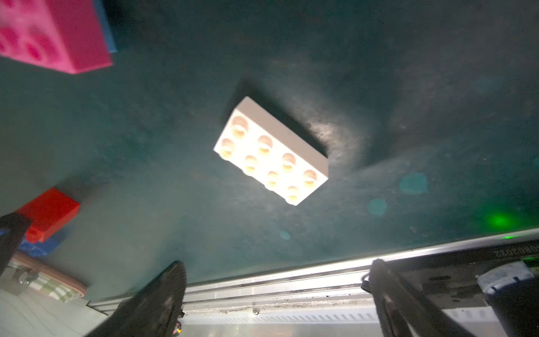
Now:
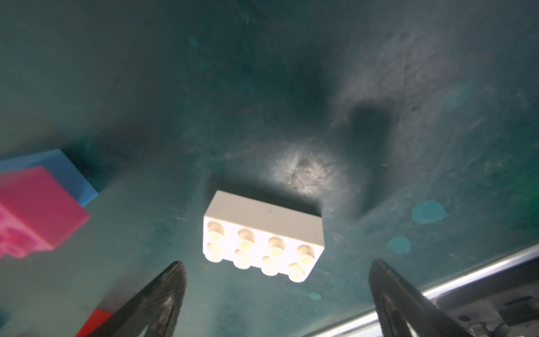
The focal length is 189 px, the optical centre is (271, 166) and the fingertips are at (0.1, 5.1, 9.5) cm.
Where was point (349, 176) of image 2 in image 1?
[369, 127]
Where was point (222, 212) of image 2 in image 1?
[250, 114]
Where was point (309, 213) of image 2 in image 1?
[319, 151]
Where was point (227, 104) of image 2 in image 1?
[301, 4]
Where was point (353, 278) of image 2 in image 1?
[325, 227]
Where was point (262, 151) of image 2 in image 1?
[308, 71]
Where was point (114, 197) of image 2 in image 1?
[133, 63]
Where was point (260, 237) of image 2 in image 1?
[276, 150]
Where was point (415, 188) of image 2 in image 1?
[415, 157]
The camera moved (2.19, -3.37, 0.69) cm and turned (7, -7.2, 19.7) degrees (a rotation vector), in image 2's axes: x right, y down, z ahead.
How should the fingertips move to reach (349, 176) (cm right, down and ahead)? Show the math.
Match in image 1: (369, 127)
Lens distortion: small
Corrected for the turn = (369, 127) rotated by (-7, 7.2, -19.7) degrees = (381, 112)
Parallax in y = 112 - 176 = -64 px
Pixels from centre = 112 - 166 = -54 px
Depth = (focal length * move down - pixels from centre * move ahead) / parallax = (189 * (-3.37) - (-54) * 0.69) / (-64) = (-636.93 - (-37.26)) / (-64) = -599.67 / (-64) = 9.4 cm
Right of the camera = (x - centre x) * depth / focal length = (349 - 271) * 9.4 / 189 = 3.9 cm
Down from the camera = (y - centre y) * depth / focal length = (176 - 166) * 9.4 / 189 = 0.5 cm
From the fingertips = (right, down, depth) - fingertips = (3.9, 0.5, 9.4) - (0.1, 5.1, 9.5) = (3.8, -4.6, -0.1) cm
Is that point where the fingertips would close? no
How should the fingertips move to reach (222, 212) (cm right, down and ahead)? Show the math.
Match in image 1: (250, 114)
Lens distortion: small, but non-square pixels can throw off triangulation
Estimated depth: about 9.8 cm
Right of the camera: about -2.5 cm
Down from the camera: about 2.2 cm
From the fingertips = (right, down, depth) - fingertips = (-2.5, 2.2, 9.8) - (0.1, 5.1, 9.5) = (-2.6, -2.9, 0.3) cm
Is that point where the fingertips would close? no
